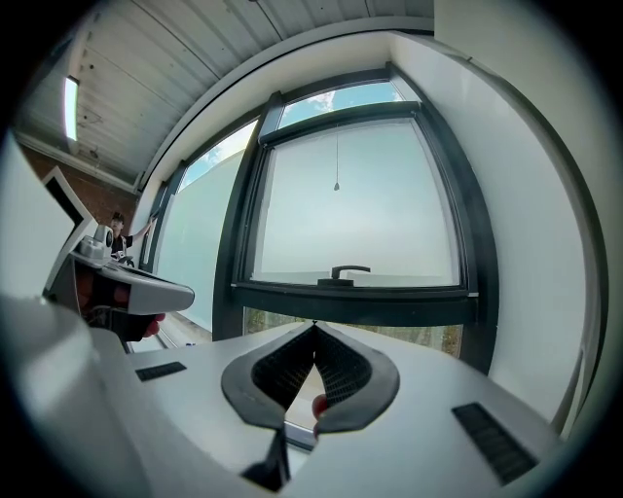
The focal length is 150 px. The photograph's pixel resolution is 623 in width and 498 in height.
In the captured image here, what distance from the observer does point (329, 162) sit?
61.0cm

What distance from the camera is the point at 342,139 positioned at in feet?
2.03

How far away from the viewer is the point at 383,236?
461 millimetres

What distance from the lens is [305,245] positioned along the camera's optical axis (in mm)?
555

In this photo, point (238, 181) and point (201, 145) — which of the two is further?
point (201, 145)

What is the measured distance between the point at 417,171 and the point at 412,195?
0.12 meters

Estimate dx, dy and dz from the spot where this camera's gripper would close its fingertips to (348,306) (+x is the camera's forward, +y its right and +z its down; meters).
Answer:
(0.290, 0.104, 0.110)

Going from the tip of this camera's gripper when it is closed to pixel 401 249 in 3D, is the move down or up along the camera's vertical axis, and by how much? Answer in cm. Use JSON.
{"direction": "up", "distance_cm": 5.3}

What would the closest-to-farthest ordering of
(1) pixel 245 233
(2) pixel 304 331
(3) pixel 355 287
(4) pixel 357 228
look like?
(2) pixel 304 331
(3) pixel 355 287
(4) pixel 357 228
(1) pixel 245 233

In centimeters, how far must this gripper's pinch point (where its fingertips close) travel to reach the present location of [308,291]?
34.5

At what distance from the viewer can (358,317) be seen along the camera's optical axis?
0.38m

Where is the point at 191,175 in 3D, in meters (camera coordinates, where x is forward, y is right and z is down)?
(1.307, -1.437, -0.863)

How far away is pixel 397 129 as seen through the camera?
52.8 centimetres

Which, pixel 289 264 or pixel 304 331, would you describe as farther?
pixel 289 264

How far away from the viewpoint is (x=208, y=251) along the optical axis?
2.593ft

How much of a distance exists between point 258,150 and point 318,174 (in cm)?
40.4

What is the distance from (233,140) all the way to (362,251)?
1472 mm

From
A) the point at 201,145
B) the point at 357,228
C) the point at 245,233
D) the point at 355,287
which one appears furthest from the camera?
the point at 201,145

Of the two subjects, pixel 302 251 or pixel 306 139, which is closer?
pixel 302 251

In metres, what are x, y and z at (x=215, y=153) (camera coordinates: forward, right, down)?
(1.150, -0.990, -0.965)

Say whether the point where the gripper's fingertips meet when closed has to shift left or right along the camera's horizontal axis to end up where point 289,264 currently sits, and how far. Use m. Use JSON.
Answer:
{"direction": "left", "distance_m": 0.091}

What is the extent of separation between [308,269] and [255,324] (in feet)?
1.20

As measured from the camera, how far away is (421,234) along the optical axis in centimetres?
41.8

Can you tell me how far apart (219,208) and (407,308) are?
1076 mm

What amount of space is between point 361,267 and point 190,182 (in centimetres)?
190.0

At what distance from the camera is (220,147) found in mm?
1141

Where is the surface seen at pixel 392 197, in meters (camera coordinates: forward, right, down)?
(0.477, 0.280, -0.186)
